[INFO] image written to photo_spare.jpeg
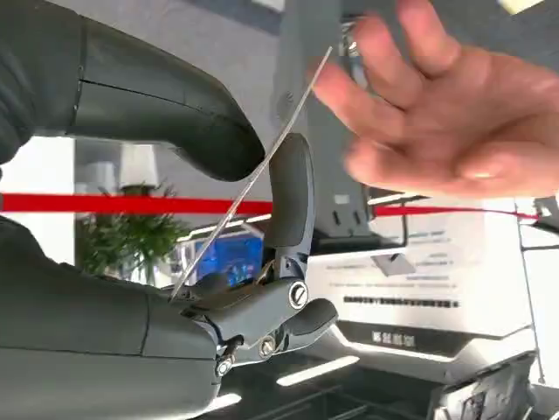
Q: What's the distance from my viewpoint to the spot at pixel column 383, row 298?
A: 5.45m or so.
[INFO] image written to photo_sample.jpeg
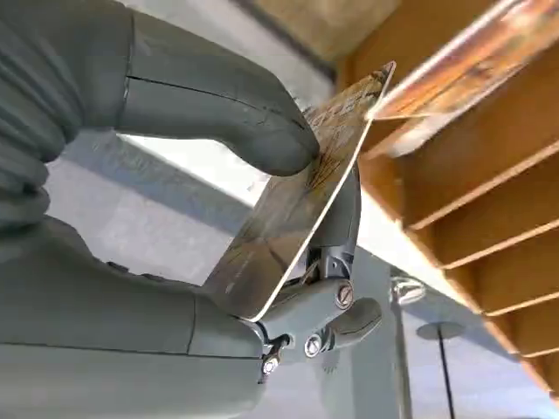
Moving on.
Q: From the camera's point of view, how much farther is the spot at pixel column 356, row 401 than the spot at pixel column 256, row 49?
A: Something like 0.94m.
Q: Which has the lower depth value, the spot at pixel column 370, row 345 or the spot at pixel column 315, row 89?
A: The spot at pixel column 315, row 89 is closer.
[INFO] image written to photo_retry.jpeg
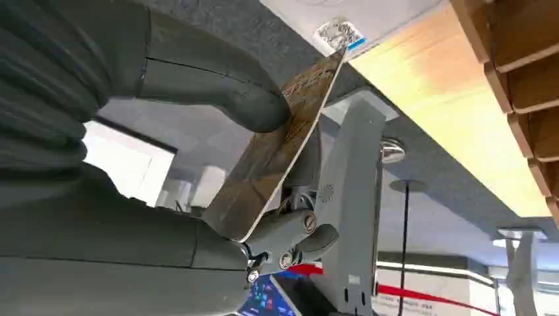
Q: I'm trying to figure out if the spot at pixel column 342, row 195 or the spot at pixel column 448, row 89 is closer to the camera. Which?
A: It's the spot at pixel column 448, row 89.
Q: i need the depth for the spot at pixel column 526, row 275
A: Roughly 2.65m from the viewpoint.
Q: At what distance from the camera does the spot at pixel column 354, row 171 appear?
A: Approximately 1.29m.
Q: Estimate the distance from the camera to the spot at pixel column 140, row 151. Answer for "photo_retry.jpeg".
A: 2.54m from the camera.
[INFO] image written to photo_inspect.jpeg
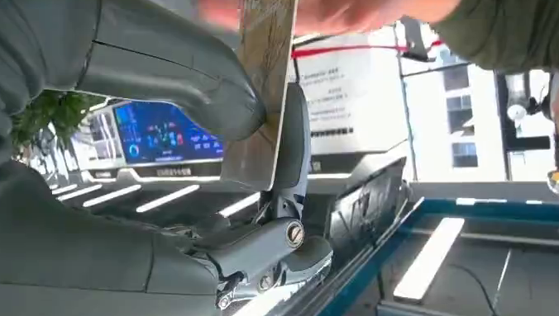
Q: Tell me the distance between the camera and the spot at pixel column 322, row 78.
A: I'd say 5.35m.
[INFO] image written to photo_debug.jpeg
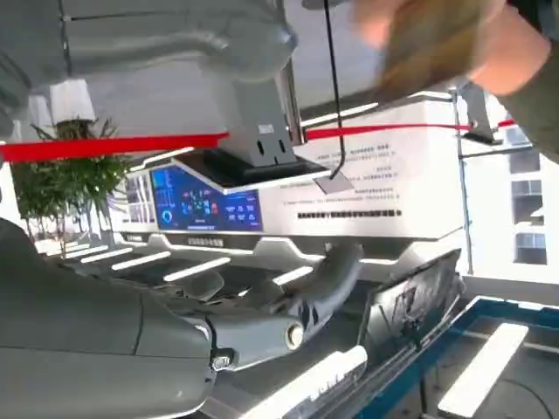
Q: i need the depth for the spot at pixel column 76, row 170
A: I'd say 2.63m.
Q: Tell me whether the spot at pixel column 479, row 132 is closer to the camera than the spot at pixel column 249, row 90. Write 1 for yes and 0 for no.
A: 0
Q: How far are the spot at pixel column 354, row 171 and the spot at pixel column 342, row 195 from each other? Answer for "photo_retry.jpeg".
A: About 0.14m apart.
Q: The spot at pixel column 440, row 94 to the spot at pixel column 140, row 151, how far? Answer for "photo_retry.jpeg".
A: About 2.68m.
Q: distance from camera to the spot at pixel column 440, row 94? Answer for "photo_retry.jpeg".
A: Roughly 0.24m from the viewpoint.
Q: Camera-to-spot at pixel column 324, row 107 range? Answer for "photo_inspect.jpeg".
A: Approximately 5.39m.
